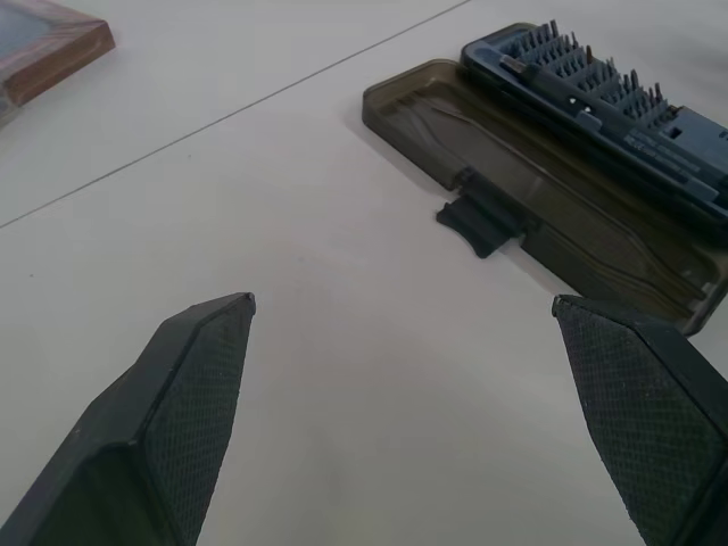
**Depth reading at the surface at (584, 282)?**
20.1 cm

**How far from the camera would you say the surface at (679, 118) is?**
25.9 cm

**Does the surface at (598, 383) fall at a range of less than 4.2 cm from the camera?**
No

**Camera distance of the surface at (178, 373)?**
6.5 cm

